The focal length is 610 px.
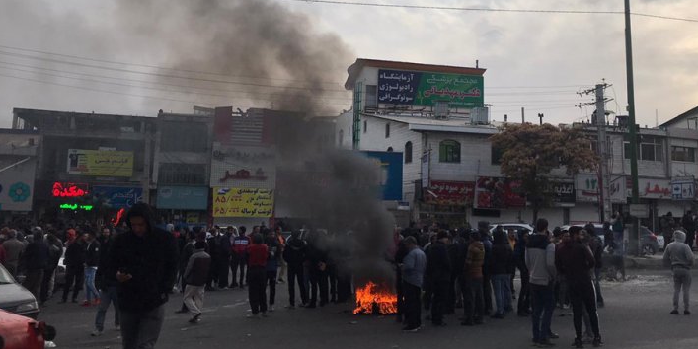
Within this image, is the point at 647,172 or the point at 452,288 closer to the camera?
the point at 452,288

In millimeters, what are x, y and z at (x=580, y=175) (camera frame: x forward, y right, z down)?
(34948, 13544, 90)

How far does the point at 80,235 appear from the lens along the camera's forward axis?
1402 cm

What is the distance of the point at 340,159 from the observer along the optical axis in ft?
44.1

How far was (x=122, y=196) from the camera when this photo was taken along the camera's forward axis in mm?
38650

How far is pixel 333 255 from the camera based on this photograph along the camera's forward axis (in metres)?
12.7

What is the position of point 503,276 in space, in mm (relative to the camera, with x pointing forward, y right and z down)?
(11136, 2851, 1890)

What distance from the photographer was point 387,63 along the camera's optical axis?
43.4 meters

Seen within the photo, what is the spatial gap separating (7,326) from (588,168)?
3068 centimetres

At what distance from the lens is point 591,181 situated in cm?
3505

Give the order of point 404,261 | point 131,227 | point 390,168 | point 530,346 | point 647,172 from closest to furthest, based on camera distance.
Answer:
point 131,227, point 530,346, point 404,261, point 390,168, point 647,172

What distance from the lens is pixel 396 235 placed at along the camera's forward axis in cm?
1285

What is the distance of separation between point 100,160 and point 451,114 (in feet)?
75.5

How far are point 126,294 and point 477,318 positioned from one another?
6.94 meters

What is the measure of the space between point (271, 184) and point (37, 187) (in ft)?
52.6

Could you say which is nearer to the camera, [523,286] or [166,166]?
[523,286]

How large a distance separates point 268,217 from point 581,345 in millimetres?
27570

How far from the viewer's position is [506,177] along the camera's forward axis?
108ft

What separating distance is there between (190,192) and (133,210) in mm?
35048

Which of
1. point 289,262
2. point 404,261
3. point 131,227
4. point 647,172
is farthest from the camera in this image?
point 647,172

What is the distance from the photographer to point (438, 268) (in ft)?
34.0

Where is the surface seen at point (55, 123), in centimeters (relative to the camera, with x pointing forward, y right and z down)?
(4002, -1892, -330)

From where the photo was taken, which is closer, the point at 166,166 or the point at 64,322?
the point at 64,322
